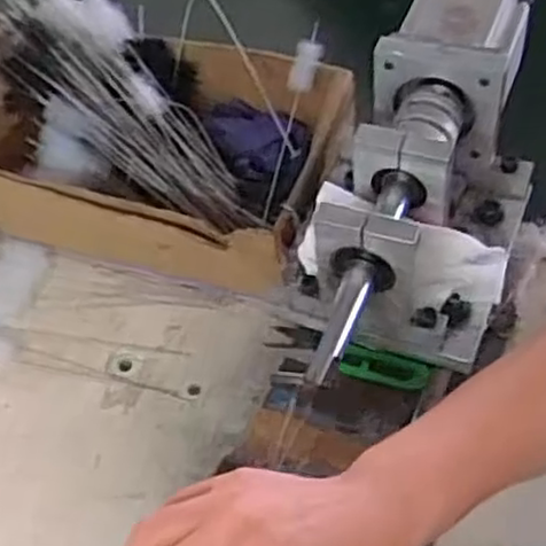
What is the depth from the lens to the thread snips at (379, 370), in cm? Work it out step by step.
Edge pixels: (341, 358), (429, 381)
True size across the view ~ 6.1 cm
Apparent size = sqrt((429 - 341)**2 + (381 - 358)**2) = 91 px
Focal length ~ 800 px
Distance = focal length * true size / apparent size = 800 * 6.1 / 91 = 53.6 cm
